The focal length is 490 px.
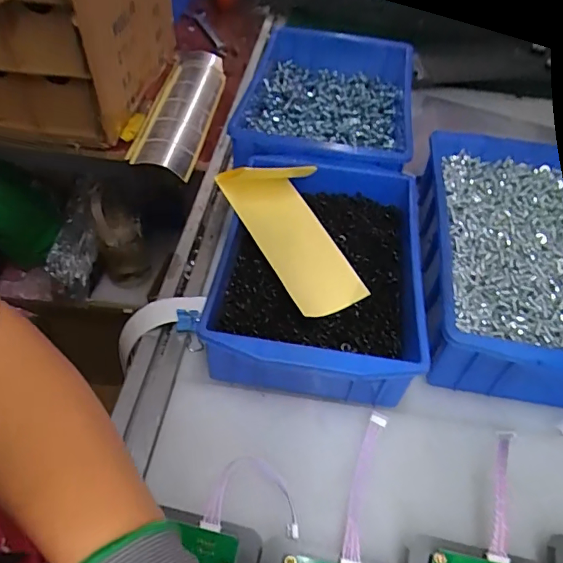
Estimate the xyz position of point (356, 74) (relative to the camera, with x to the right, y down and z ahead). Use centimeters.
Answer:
(10.6, -29.1, 68.4)

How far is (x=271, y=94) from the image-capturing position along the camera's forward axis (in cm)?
62.0

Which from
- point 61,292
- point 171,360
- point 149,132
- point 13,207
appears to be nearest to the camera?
point 171,360

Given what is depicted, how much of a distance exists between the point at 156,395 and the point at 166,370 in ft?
0.079

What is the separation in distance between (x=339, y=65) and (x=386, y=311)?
419 mm

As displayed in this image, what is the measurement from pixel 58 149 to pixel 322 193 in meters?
0.398

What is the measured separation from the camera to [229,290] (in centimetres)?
42.3

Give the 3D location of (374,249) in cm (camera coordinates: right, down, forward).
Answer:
(8.9, -3.0, 46.8)

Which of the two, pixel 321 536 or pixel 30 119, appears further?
pixel 30 119

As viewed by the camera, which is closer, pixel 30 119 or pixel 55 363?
pixel 55 363

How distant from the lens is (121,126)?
2.198ft

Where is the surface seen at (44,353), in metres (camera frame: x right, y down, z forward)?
(-0.147, 0.045, 0.302)

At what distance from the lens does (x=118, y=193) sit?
93.2cm

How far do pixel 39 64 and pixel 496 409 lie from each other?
0.594 m

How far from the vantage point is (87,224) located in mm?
1015

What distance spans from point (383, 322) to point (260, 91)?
1.152ft

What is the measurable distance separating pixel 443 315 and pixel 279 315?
0.441ft

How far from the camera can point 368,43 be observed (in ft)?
2.130

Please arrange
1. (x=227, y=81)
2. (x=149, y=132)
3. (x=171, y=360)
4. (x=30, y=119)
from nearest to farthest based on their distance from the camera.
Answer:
(x=171, y=360)
(x=30, y=119)
(x=149, y=132)
(x=227, y=81)

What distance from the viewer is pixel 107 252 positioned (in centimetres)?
102.4

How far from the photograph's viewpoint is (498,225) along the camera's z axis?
0.457 m

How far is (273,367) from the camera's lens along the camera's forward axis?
0.362 meters

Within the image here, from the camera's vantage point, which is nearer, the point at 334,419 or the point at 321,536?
the point at 321,536
